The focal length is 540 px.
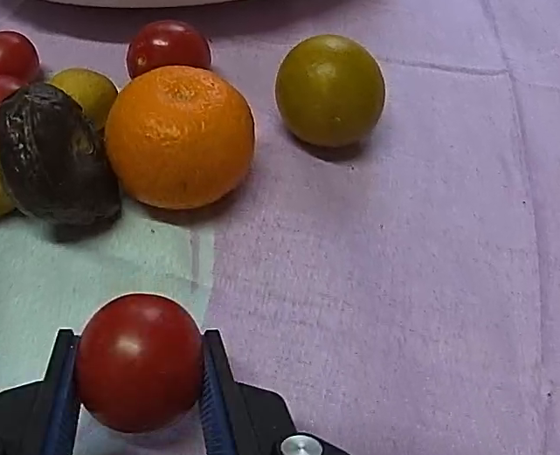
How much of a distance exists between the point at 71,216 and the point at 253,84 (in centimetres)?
9.5

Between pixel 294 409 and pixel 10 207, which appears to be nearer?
pixel 294 409

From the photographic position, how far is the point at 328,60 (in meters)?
0.169

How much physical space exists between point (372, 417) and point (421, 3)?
0.672 ft

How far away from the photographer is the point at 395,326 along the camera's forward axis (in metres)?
0.151

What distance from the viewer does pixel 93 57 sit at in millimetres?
212

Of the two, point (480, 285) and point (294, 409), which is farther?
point (480, 285)

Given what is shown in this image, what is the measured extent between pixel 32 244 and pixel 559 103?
0.724ft

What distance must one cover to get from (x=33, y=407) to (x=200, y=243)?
0.281ft

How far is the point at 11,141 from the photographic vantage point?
130 mm

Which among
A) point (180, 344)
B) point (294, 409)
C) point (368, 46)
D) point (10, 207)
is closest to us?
point (180, 344)

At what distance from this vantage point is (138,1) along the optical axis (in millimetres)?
204

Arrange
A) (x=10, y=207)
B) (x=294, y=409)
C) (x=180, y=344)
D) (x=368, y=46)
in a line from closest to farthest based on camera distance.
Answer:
(x=180, y=344), (x=294, y=409), (x=10, y=207), (x=368, y=46)

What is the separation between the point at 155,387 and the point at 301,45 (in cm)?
12.2

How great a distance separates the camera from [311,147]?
18.9 cm

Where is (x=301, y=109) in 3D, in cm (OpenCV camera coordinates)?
(0.8, -3.8, 17.2)

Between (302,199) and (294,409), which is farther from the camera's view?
(302,199)

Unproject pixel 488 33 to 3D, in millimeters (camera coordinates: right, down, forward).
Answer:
(108, -91, 241)

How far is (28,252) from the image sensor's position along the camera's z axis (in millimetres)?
155

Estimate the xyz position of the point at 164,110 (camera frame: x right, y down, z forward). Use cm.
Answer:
(-3.2, -3.3, 14.7)

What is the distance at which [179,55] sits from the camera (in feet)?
0.593

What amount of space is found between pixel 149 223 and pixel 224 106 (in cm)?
4.4

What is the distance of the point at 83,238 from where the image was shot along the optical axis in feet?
0.523
